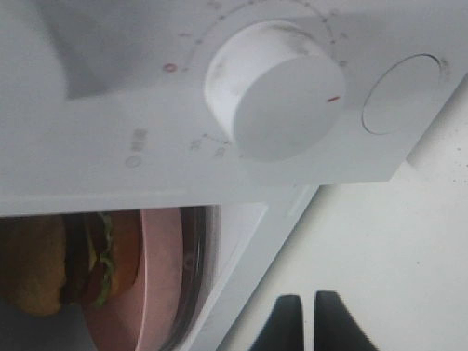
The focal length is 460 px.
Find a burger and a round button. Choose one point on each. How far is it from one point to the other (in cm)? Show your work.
Burger: pixel (60, 260), depth ≈ 33.3 cm
Round button: pixel (273, 88), depth ≈ 11.7 cm
Offset across the image ≈ 17.5 cm
Depth offset = 33.3 − 11.7 = 21.6 cm
Straight-line distance = √(offset across the image² + depth offset²) = √(17.5² + 21.6²) = 27.8 cm
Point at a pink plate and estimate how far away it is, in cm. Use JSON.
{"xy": [130, 328], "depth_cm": 37.0}
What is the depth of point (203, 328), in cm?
31.9
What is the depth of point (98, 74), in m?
0.11
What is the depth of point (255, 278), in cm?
29.9
